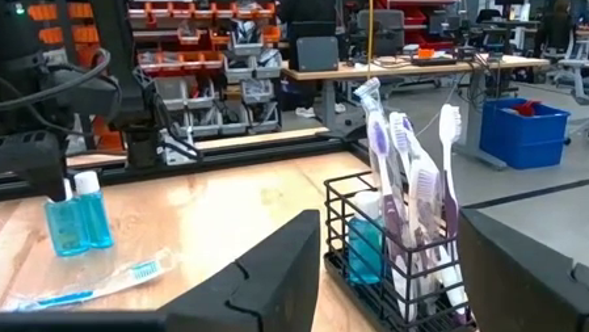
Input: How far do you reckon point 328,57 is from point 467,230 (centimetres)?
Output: About 232.3 cm, straight-line.
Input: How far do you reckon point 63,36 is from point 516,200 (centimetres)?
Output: About 270.1 cm, straight-line.
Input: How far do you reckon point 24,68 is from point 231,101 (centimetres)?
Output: About 199.4 cm, straight-line.
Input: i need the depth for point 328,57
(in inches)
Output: 91.6 in from the camera.
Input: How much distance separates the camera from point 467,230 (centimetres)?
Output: I'd say 9.3 cm.
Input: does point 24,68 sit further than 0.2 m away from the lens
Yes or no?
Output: Yes
